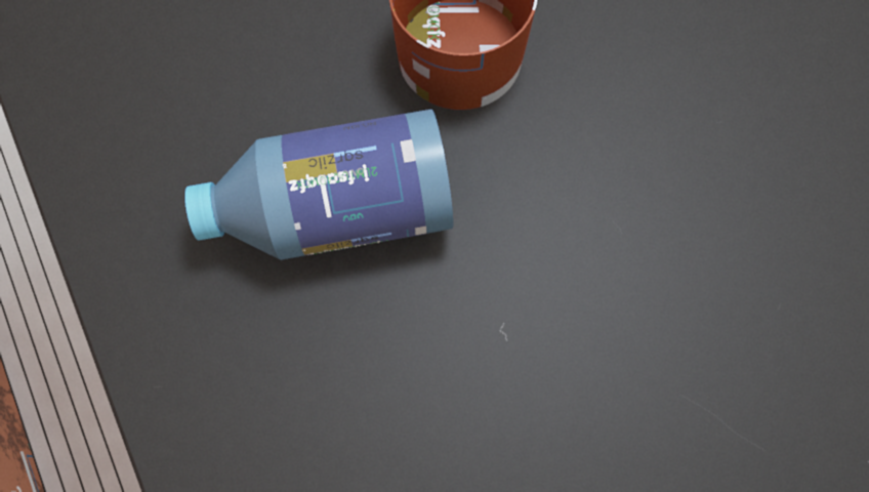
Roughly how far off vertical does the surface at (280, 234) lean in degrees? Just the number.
33

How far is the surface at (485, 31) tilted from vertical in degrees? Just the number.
90

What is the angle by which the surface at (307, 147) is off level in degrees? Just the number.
22

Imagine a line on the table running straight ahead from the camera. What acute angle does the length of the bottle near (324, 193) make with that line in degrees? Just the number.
80

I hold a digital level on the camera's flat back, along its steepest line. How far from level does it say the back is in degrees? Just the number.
18

